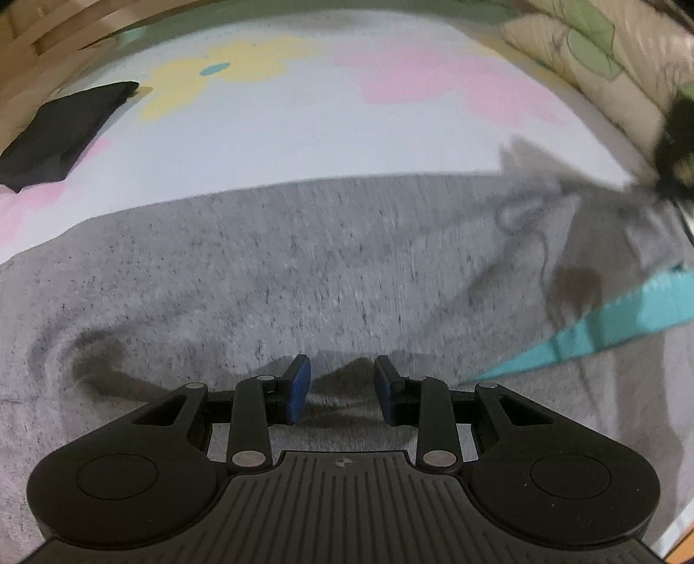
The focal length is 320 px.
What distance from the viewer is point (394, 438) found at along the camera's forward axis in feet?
0.432

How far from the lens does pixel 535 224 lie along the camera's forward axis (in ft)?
0.624

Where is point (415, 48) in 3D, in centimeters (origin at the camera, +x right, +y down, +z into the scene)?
(10.7, -37.4, 39.1)

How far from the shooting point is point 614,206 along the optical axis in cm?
20.9

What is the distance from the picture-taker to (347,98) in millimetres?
296

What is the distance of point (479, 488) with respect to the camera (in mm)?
49

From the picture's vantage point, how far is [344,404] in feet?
0.451

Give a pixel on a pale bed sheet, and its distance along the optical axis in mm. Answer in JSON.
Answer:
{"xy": [304, 129], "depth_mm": 266}

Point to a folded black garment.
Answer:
(65, 129)

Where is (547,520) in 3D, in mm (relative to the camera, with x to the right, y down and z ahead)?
(35, 40, 37)

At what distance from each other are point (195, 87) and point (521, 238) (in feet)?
1.381

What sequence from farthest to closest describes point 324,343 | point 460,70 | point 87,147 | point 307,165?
point 460,70 > point 87,147 > point 307,165 > point 324,343

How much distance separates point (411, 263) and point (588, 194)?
190mm

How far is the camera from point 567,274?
0.179 m

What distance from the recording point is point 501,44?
18.18 inches

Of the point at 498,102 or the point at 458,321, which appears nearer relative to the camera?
the point at 458,321

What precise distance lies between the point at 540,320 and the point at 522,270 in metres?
0.032

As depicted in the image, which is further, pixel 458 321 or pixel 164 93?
pixel 164 93

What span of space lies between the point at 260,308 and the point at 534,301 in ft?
0.506
